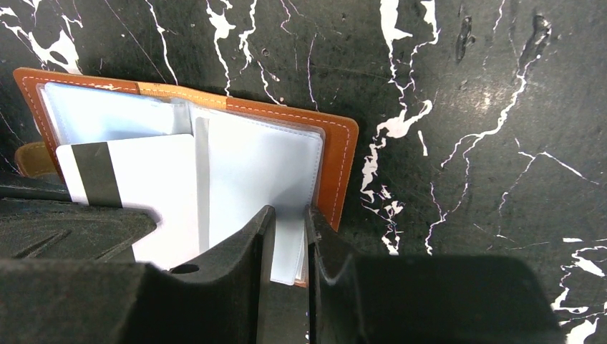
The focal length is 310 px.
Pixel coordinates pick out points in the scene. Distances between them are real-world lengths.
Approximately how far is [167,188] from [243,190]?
3.6 centimetres

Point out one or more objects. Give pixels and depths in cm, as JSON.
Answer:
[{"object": "white card", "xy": [137, 180], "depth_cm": 14.3}]

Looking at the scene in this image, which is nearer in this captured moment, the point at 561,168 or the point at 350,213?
the point at 561,168

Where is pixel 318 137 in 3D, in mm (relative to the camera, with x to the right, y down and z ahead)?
(6, -16, 130)

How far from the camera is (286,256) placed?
0.166m

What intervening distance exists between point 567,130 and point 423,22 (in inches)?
2.49

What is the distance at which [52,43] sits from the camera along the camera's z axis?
149 millimetres

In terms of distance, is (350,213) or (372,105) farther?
(350,213)

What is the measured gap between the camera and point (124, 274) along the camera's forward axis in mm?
35

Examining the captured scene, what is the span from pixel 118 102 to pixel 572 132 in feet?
0.588

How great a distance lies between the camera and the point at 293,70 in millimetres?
124

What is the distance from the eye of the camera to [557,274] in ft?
0.447

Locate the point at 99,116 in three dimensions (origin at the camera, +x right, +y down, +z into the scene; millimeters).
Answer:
(-93, -27, 140)

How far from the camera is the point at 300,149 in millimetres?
134

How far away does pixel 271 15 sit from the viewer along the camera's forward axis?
0.115 m

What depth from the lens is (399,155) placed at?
0.129 meters

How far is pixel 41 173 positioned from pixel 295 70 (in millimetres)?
150

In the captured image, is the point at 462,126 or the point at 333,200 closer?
the point at 462,126
